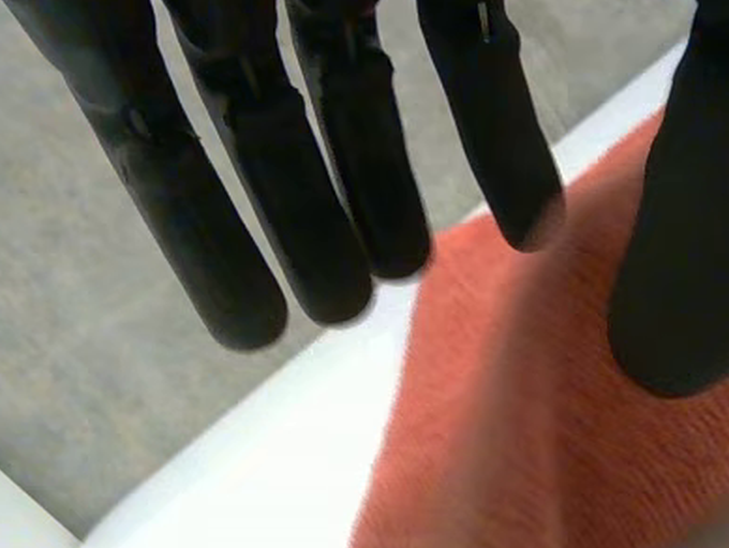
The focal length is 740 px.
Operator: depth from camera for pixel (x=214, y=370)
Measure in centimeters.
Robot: around 66.1 cm
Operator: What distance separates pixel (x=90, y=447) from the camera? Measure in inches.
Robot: around 25.8 in
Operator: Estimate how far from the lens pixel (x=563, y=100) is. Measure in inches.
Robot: around 26.6 in
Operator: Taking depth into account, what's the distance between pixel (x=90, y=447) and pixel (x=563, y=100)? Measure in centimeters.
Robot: around 52.1 cm
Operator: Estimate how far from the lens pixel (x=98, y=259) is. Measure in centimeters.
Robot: around 64.0 cm
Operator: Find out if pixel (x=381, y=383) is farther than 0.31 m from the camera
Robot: yes
